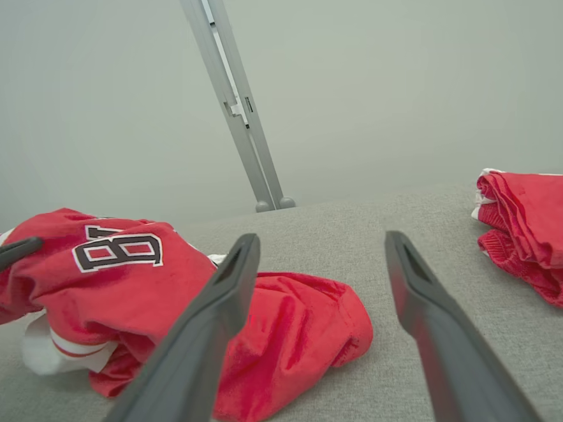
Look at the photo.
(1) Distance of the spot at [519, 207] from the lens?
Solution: Around 24.4cm.
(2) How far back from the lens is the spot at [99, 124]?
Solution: Around 83.7cm.
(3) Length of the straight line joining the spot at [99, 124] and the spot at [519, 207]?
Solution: Around 91.0cm.
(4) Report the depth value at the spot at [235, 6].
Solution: Around 65.2cm.
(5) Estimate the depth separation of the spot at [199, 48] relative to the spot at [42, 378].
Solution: Around 39.7cm.
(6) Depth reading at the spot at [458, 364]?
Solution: Around 6.2cm.
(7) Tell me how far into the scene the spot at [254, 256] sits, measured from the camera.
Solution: Around 10.3cm.
